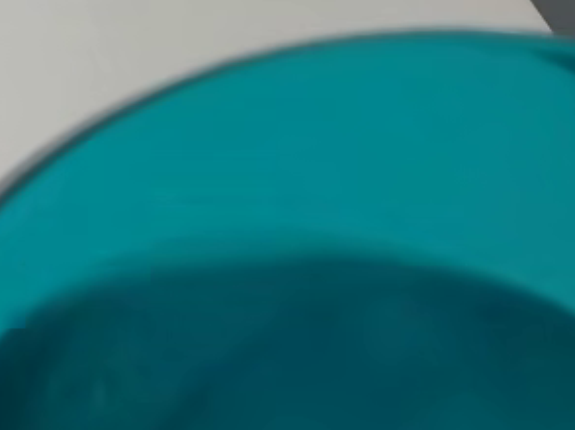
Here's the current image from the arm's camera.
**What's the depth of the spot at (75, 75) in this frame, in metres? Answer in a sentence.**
The distance between the camera and the spot at (75, 75) comes out to 0.349 metres.

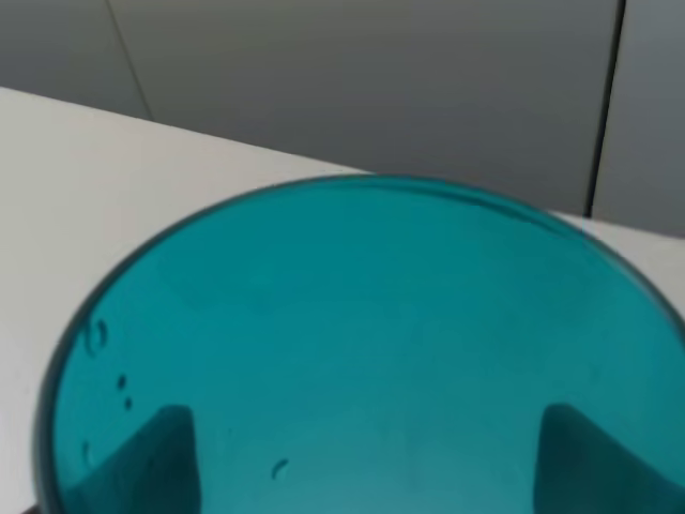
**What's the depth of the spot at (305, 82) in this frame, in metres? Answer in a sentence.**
The distance between the camera and the spot at (305, 82) comes out to 0.477 metres.

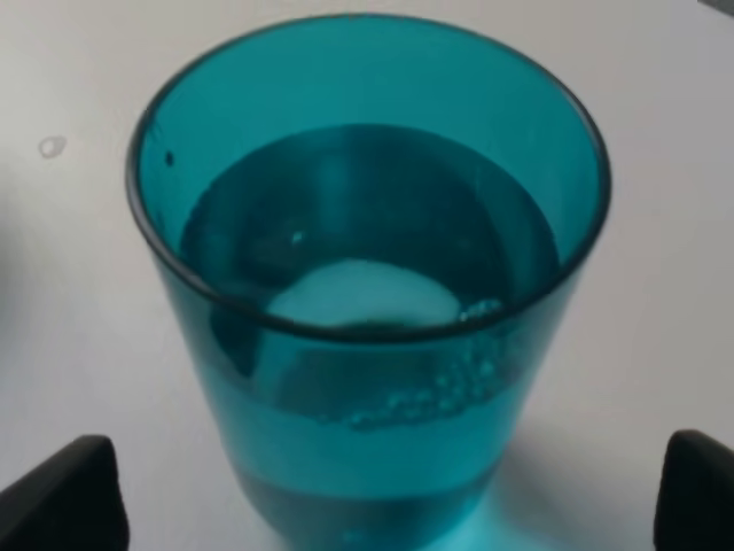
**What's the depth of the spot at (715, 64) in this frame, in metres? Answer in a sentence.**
The distance between the camera and the spot at (715, 64) comes out to 0.289 metres.

